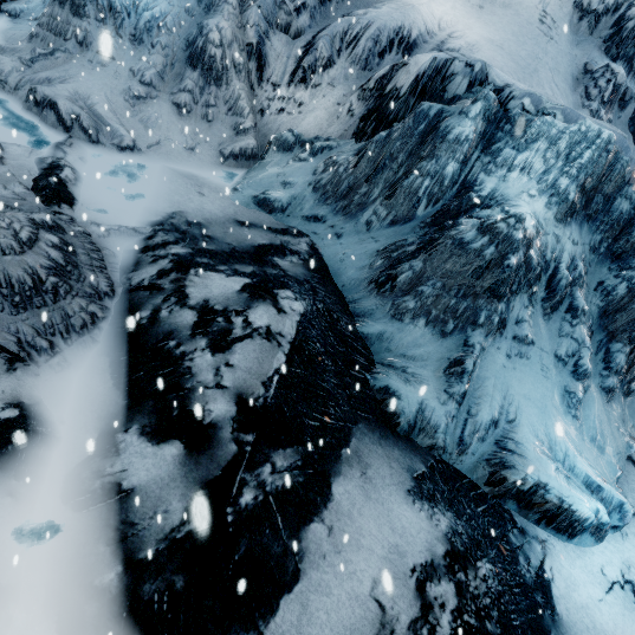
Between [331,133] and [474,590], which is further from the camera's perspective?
[331,133]

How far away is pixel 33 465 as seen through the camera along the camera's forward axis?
188 inches

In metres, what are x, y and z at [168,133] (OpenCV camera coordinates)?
(-4.18, -5.21, 10.73)

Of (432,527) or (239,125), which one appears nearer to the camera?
(432,527)

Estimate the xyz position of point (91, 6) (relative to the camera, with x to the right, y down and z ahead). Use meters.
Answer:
(-6.03, -8.34, 10.20)

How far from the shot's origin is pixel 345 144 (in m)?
11.2

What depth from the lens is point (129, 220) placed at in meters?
8.38

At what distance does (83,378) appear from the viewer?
226 inches

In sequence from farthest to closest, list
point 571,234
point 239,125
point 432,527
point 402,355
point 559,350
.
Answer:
point 239,125 > point 571,234 > point 559,350 > point 402,355 > point 432,527

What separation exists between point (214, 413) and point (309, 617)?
2610 millimetres

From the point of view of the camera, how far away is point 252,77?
11671 mm

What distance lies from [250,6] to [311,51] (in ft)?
7.17

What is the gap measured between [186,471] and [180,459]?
177 mm

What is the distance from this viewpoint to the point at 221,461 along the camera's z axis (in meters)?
4.90

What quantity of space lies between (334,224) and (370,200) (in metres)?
1.14

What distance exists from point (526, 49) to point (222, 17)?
12117mm

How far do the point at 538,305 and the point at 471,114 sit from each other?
4885 mm

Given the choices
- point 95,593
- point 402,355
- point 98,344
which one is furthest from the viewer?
point 402,355

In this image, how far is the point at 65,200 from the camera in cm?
765

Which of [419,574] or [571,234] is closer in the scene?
[419,574]

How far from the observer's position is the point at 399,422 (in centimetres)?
659

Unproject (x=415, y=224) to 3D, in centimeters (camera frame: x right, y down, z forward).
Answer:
(249, -236, 939)

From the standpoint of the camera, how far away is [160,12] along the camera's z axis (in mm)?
10843
